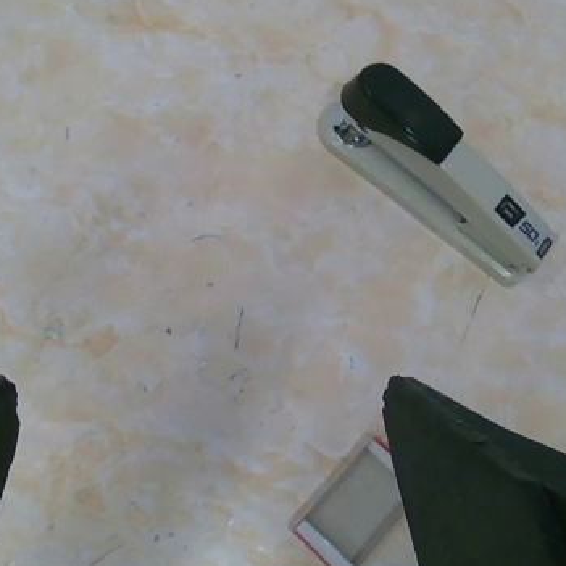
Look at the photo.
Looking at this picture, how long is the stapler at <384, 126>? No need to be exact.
roughly 6 inches

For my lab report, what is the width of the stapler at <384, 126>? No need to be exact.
roughly 2 inches

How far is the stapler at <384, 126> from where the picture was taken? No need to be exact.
roughly 13 inches

